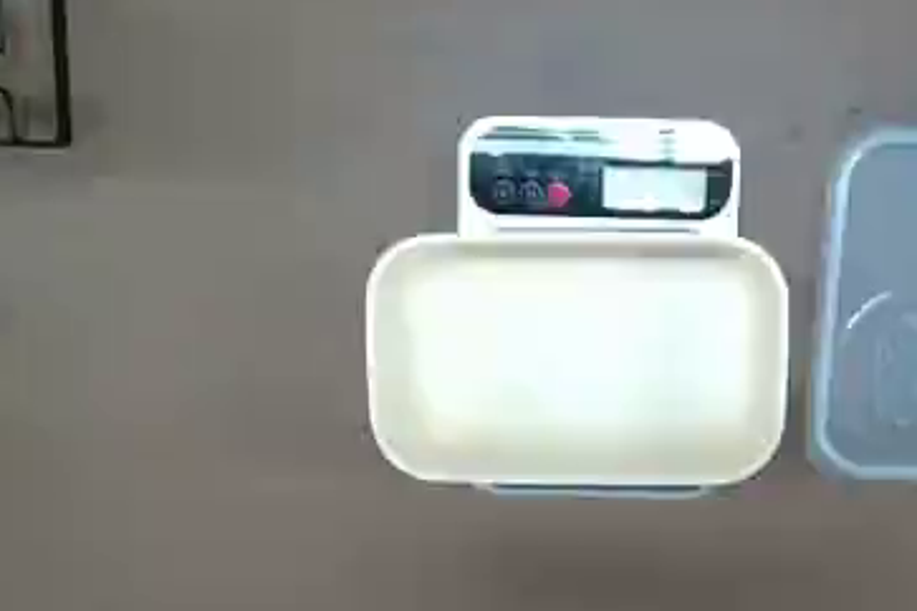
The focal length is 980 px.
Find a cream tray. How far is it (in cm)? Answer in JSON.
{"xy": [579, 357], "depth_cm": 51.7}
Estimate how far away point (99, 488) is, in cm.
58.3
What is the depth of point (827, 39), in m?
0.515
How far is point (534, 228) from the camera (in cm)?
52.6
